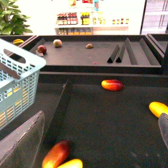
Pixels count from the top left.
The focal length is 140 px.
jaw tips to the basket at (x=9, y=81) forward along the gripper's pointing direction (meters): 0.24
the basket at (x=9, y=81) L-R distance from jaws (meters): 0.22 left
